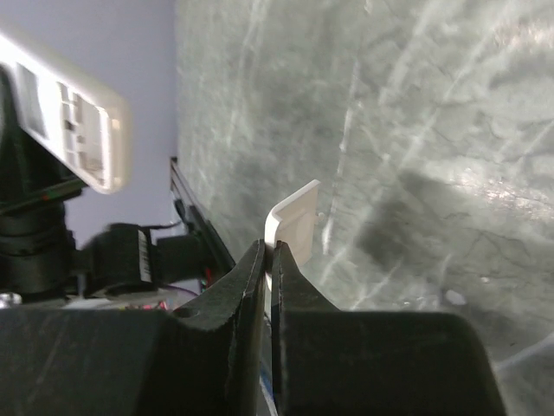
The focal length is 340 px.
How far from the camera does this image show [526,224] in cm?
10.3

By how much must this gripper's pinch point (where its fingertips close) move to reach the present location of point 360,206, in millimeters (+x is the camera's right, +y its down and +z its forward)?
(45, -18, 25)

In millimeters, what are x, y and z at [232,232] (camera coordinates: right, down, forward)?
(-56, 29, 375)

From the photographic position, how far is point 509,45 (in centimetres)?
10.3

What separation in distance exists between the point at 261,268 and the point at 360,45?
0.120 meters

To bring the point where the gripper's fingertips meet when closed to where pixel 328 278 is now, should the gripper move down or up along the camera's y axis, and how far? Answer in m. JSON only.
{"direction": "down", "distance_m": 0.026}

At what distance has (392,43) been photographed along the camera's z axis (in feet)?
0.476

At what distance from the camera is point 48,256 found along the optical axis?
28.5 centimetres

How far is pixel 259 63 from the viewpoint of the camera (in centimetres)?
27.2

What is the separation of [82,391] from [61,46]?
0.666 m

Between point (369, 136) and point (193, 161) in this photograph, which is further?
point (193, 161)

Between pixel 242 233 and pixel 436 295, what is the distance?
23.2 cm

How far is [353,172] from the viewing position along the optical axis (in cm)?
17.7

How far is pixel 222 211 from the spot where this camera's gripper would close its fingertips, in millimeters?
260

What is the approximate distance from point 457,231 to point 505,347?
41 mm

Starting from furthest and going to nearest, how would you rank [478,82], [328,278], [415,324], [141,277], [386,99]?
[141,277] > [328,278] > [386,99] > [478,82] > [415,324]

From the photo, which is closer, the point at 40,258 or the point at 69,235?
the point at 40,258

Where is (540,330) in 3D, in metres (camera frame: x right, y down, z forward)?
(0.078, 0.038, 0.102)

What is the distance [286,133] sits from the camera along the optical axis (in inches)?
9.43

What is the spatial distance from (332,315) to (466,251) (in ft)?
0.356

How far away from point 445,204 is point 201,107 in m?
0.390

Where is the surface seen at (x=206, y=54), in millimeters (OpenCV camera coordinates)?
(-93, -183, 408)

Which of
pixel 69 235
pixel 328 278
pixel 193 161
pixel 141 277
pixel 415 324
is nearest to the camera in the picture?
pixel 415 324

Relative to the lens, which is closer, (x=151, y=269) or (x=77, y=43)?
(x=151, y=269)

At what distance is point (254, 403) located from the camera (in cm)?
8.0

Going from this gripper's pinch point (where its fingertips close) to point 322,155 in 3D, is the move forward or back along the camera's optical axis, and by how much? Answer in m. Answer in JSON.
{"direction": "forward", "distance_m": 0.053}

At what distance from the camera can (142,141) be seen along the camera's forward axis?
643mm
